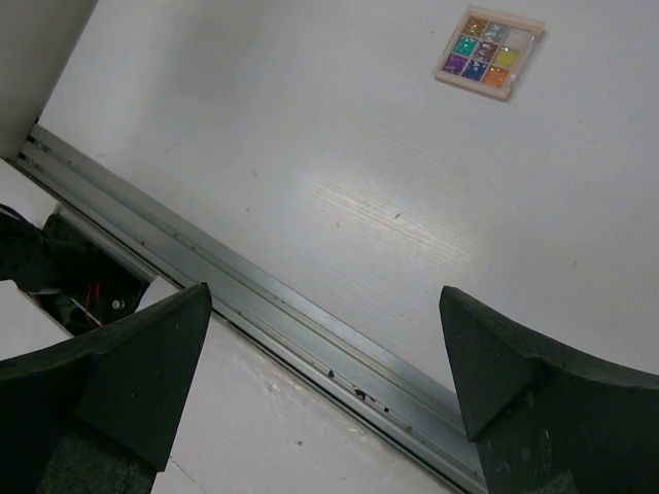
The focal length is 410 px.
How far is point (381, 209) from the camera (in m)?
0.371
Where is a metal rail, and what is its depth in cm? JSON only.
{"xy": [387, 395], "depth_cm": 35.1}
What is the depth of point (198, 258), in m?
0.445
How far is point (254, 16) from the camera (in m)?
0.464
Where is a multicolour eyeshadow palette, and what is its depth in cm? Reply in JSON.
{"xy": [488, 50], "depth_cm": 35.2}
